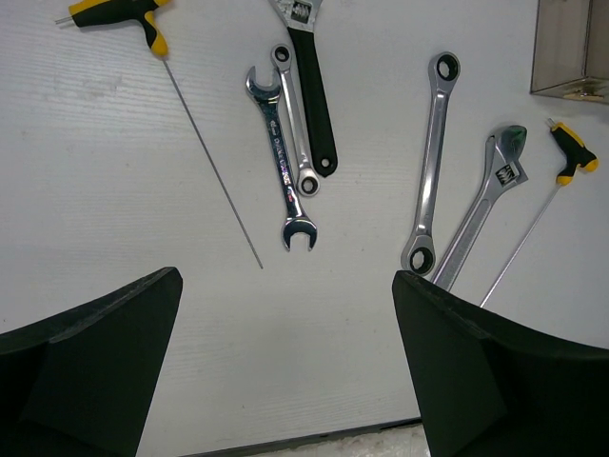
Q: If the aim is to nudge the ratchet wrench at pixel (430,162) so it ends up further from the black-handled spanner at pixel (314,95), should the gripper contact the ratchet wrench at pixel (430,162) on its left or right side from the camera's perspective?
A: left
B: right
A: A
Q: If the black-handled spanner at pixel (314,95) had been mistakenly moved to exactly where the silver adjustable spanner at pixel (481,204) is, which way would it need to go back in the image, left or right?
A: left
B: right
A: A
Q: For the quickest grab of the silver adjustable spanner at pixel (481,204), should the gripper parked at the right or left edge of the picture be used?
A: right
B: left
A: A
